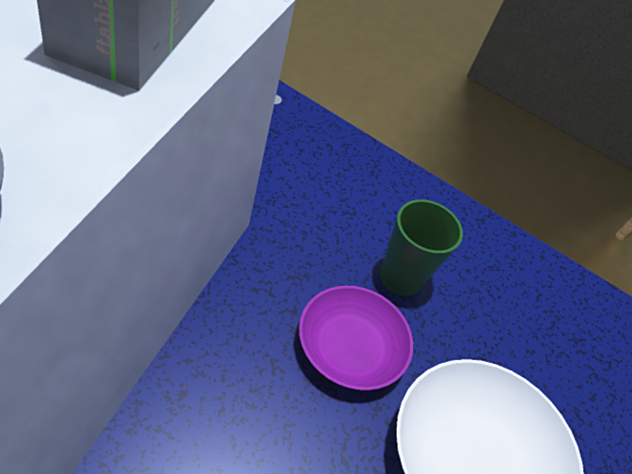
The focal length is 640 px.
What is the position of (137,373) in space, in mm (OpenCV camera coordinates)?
(-160, 123, 569)

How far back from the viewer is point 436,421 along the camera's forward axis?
615 mm

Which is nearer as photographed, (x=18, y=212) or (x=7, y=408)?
(x=18, y=212)

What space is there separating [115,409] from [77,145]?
282 millimetres

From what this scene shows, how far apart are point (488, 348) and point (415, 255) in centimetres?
14.1

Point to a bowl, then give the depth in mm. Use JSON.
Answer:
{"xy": [355, 338], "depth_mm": 654}

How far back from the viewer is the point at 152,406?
1.867 ft

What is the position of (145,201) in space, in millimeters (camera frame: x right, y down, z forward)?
(-108, -22, 401)

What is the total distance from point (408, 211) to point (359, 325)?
130 millimetres

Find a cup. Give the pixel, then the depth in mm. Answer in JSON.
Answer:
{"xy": [415, 260], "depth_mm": 644}

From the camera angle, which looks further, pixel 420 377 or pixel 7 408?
pixel 420 377

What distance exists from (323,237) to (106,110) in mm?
383

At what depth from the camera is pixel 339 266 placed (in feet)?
2.335

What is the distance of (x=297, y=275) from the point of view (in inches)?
27.25

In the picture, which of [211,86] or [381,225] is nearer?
[211,86]

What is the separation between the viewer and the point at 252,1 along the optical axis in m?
0.487

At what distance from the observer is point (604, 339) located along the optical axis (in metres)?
0.728

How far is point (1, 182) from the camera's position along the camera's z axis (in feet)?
0.990

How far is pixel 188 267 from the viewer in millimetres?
566
